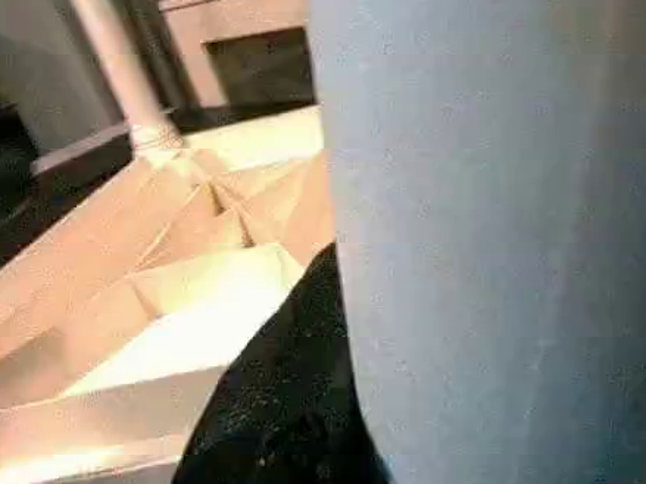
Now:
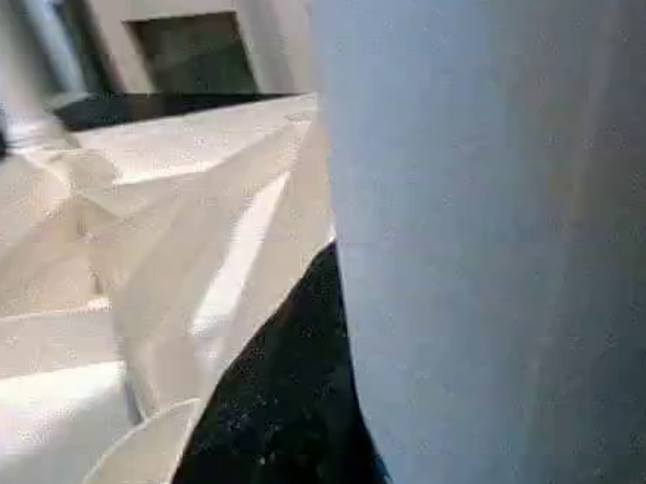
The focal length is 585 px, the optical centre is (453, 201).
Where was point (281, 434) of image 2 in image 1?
on the gripper
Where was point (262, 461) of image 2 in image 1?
on the gripper
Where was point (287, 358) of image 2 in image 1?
on the gripper
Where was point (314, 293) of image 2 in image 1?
on the gripper
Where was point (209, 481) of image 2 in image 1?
on the gripper
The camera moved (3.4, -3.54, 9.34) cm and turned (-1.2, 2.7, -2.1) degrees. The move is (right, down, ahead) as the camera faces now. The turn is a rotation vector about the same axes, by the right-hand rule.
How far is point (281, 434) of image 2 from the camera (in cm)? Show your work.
Same point in image 1: it moves with the camera, so can't triangulate
Depth by eye ≈ 6.6 cm
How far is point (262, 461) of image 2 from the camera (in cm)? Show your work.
Same point in image 1: it moves with the camera, so can't triangulate
Depth by eye ≈ 6.3 cm
